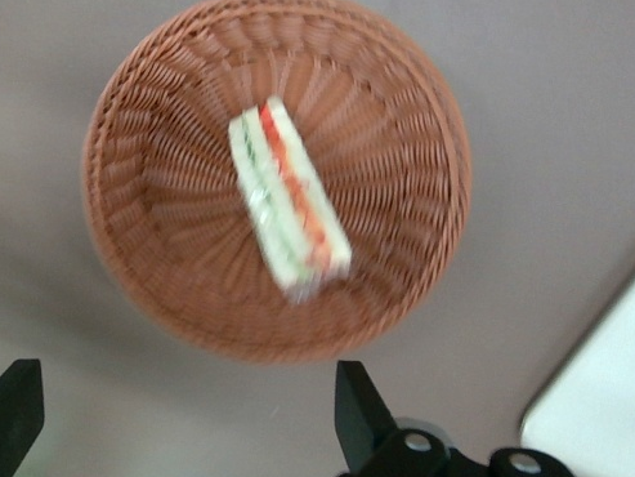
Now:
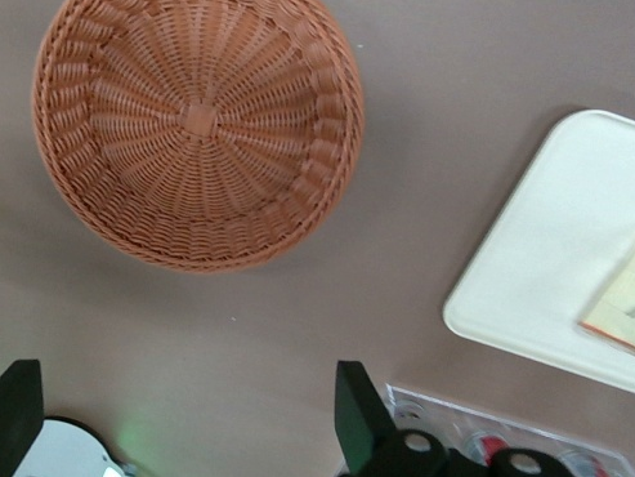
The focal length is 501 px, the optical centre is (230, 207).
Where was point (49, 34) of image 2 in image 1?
[117, 75]
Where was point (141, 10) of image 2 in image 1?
[220, 60]
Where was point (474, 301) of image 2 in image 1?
[560, 419]
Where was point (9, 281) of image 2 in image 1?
[20, 345]
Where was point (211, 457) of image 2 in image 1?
out of view
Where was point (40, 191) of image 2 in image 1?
[72, 247]
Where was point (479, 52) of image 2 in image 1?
[598, 141]
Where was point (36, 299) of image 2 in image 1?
[48, 368]
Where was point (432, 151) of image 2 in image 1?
[529, 245]
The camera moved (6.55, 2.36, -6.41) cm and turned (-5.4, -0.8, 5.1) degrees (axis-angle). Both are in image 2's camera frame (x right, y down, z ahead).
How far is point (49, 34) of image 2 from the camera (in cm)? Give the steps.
Same point in image 1: (117, 75)
Lens distortion: small
Without the rotation = (117, 75) rotated by (5.4, 0.8, -5.1) degrees = (107, 34)
Disparity in x = 107 − 49 = 58 px
Pixels from centre = 107 − 230 = -123 px
Depth = (focal length × move right − pixels from centre × move ahead) ÷ disparity = (501 × 6.55 − (-123) × (-6.41)) ÷ 58 = (3281.55 − 788.43) ÷ 58 = 2493.12 ÷ 58 = 43.0 cm
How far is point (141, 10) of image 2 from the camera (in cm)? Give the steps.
Same point in image 1: (220, 60)
Lens distortion: small
Without the rotation = (220, 60) rotated by (5.4, 0.8, -5.1) degrees = (211, 8)
Disparity in x = 211 − 141 = 70 px
Pixels from centre = 211 − 230 = -19 px
Depth = (focal length × move right − pixels from centre × move ahead) ÷ disparity = (501 × 6.55 − (-19) × (-6.41)) ÷ 70 = (3281.55 − 121.79) ÷ 70 = 3159.76 ÷ 70 = 45.1 cm
